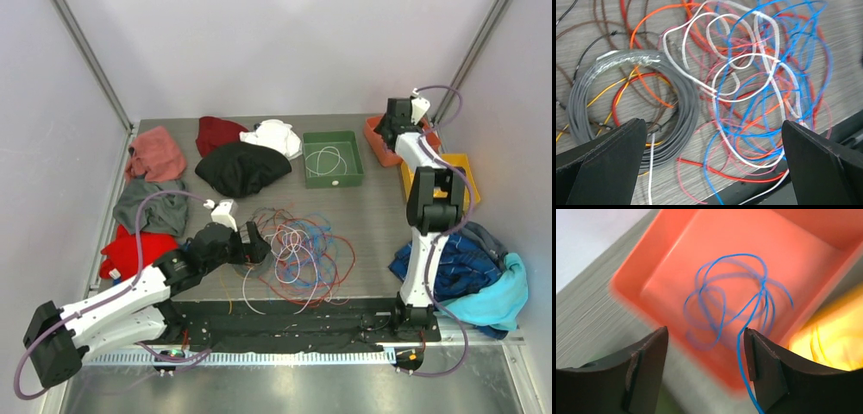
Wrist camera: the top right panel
forward distance from the jaw tips along the tool axis to the grey coil located at (x=684, y=102) (inches):
2.8
required lateral move for the grey coil located at (x=684, y=102):
left
